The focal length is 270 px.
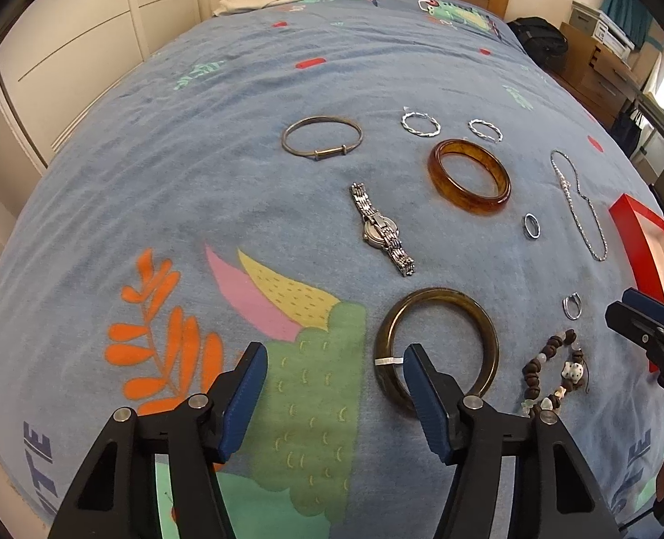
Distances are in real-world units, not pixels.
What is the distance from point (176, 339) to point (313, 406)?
88 mm

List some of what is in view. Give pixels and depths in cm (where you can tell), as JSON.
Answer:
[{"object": "thin metal bangle", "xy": [321, 134]}, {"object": "dark brown bangle", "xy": [438, 345]}, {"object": "silver watch", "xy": [382, 229], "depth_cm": 17.1}]

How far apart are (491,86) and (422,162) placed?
310 mm

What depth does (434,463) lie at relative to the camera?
111mm

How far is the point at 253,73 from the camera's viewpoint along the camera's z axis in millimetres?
290

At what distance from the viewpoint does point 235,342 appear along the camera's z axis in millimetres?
139

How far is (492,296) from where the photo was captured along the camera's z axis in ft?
0.506

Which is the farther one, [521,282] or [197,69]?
[197,69]

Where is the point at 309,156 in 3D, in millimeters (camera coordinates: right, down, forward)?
(-18, -90, 203)

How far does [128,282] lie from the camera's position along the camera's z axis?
0.154 meters

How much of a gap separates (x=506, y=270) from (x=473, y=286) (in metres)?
0.033

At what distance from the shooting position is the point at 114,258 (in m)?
0.163

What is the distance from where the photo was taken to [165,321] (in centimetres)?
14.3

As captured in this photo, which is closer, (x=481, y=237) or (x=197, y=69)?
(x=481, y=237)

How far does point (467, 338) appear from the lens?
0.143m

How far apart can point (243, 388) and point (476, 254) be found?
16.1 centimetres

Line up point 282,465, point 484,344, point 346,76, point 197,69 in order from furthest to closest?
1. point 197,69
2. point 346,76
3. point 484,344
4. point 282,465

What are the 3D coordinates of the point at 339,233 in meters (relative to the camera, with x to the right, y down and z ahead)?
(0.005, -0.023, 0.172)
